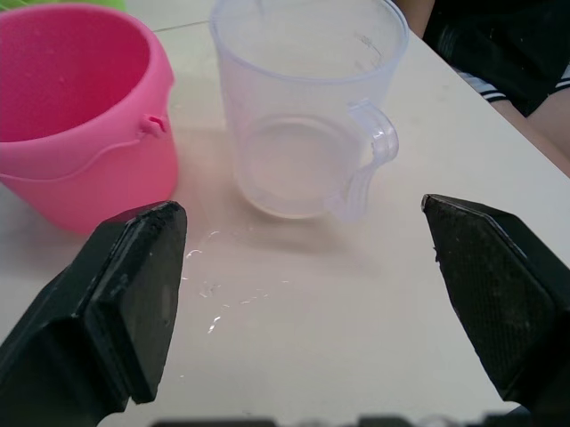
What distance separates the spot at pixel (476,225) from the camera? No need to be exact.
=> ~7 centimetres
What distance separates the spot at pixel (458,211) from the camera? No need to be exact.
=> ~8 centimetres
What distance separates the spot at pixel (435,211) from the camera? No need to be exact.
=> ~10 centimetres
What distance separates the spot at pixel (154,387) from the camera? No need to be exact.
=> ~7 centimetres
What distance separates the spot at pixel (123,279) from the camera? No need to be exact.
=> ~6 centimetres
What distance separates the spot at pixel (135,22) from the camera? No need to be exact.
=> ~17 centimetres
